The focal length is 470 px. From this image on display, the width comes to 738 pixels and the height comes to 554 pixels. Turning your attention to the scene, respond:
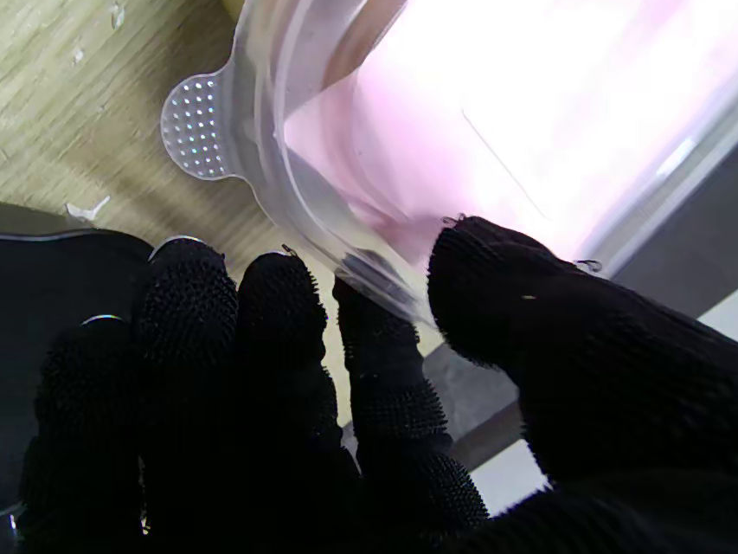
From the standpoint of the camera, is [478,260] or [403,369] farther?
[403,369]

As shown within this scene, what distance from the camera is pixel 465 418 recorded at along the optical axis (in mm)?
375

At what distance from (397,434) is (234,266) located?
102 millimetres

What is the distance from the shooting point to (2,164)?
0.374 ft

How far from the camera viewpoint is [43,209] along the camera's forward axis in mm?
129

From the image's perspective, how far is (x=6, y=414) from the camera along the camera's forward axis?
0.173 metres

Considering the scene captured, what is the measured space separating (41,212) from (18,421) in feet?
0.345

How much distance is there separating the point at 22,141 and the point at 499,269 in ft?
0.389

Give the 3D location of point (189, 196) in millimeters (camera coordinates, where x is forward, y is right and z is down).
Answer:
(154, -60, -27)

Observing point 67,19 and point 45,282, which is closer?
point 67,19

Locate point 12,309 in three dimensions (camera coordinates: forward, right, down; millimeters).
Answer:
(142, -112, 10)

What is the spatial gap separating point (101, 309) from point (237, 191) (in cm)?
6.4

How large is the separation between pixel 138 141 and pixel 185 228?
39 mm

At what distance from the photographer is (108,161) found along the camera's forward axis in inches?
5.11

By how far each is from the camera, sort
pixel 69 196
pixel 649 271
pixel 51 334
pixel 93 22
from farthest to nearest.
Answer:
pixel 649 271
pixel 51 334
pixel 69 196
pixel 93 22

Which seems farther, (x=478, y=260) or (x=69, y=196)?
(x=69, y=196)

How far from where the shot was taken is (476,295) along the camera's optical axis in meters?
0.081

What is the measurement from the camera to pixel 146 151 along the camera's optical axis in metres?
0.134

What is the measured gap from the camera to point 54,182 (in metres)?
0.125

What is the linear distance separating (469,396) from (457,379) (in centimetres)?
1.7

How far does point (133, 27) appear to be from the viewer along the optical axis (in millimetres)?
110

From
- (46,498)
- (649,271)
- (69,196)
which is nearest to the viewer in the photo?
(46,498)

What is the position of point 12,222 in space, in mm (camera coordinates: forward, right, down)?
(107, -84, -13)
